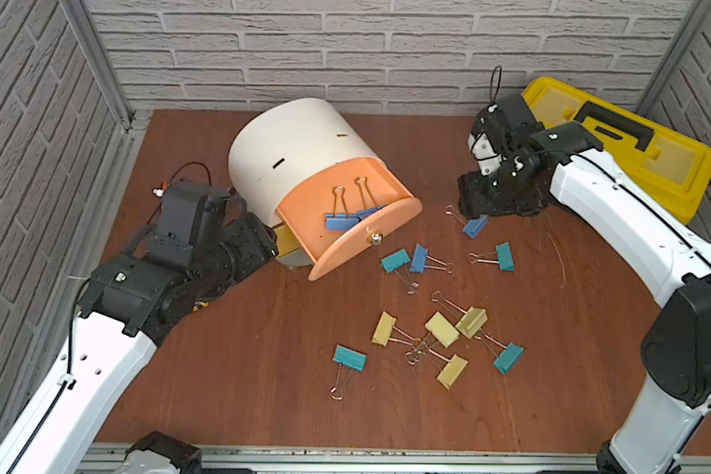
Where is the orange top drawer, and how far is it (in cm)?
(305, 213), 84.3 cm
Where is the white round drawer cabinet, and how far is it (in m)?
(289, 141), 0.903 m
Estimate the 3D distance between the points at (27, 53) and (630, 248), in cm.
94.6
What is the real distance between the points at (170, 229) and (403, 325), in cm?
51.0
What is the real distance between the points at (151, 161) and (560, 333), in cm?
87.4
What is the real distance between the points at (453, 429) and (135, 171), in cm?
79.1
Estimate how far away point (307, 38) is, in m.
1.11
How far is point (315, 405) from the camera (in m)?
0.84
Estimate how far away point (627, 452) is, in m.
0.64
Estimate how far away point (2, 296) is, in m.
0.85
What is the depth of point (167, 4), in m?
1.05
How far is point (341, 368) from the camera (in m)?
0.87
